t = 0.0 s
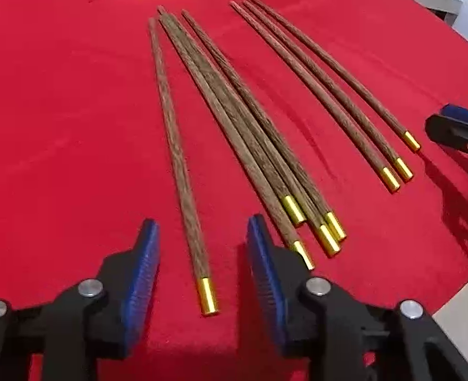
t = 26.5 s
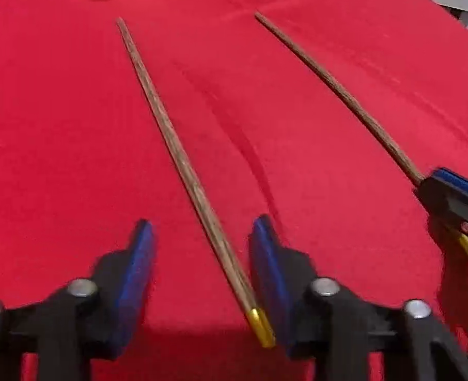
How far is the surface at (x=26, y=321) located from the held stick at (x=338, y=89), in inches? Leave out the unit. 8.4
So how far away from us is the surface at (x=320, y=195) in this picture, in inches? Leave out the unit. 6.1
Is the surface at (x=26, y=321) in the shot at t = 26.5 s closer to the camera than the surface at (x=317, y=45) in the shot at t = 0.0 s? Yes
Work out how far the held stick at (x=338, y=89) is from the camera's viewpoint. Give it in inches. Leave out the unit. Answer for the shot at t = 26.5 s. 8.0
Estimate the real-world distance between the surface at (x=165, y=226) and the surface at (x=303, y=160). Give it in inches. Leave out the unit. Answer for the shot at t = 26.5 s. 3.1
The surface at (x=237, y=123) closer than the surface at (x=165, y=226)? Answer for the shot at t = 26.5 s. No
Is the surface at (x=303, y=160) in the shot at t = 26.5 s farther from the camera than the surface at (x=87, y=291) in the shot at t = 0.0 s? Yes
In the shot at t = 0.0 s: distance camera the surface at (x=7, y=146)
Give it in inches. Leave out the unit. 6.1
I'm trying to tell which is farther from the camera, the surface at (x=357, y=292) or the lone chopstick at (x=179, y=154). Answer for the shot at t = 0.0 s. lone chopstick at (x=179, y=154)
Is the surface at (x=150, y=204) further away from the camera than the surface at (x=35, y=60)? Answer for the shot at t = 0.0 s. No
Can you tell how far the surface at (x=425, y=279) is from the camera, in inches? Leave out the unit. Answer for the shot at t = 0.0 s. 5.9
